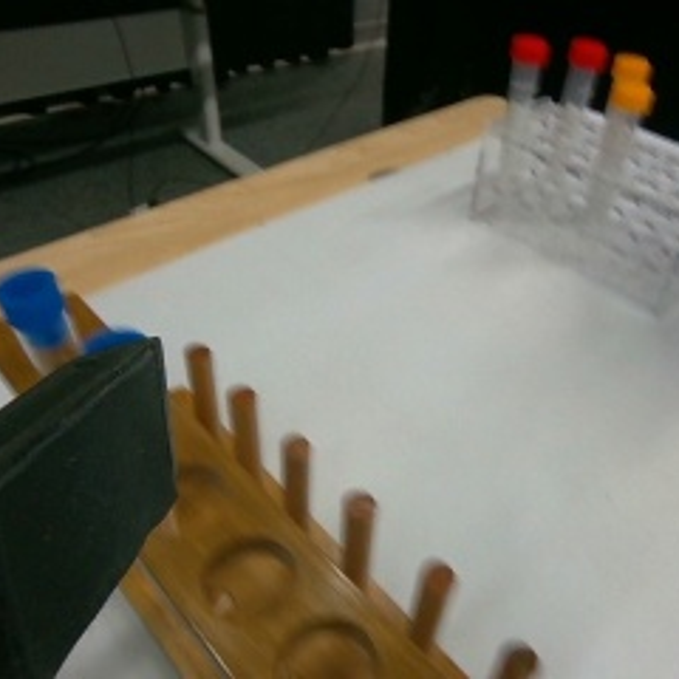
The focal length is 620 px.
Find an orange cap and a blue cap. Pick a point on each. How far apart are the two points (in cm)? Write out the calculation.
Orange cap: at (632, 97), depth ≈ 34.5 cm
Blue cap: at (26, 292), depth ≈ 16.7 cm
Gap in the image plane ≈ 26.0 cm
Depth gap = 34.5 − 16.7 = 17.8 cm
Total distance = √(gap in the image plane² + depth gap²) = √(26.0² + 17.8²) = 31.5 cm
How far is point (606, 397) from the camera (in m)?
0.33
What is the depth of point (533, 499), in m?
0.28
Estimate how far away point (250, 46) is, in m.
2.27
